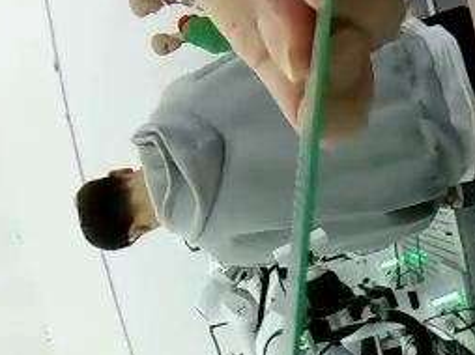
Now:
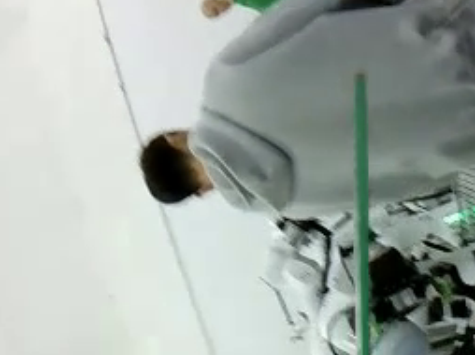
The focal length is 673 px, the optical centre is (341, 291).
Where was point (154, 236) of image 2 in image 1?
[91, 269]
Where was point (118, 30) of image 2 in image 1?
[69, 60]
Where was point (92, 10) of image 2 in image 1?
[45, 38]
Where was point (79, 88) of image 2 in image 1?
[26, 116]
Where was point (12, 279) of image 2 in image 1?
out of view
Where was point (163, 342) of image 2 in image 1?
out of view
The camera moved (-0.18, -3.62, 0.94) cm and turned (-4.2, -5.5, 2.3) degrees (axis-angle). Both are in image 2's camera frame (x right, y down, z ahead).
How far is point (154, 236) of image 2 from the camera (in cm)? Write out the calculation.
In image 1: (91, 269)
Lens distortion: too large to triangulate
Estimated depth ≈ 508.0 cm
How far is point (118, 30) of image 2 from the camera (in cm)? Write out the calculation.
In image 1: (69, 60)
Lens distortion: too large to triangulate
Estimated depth ≈ 463.1 cm
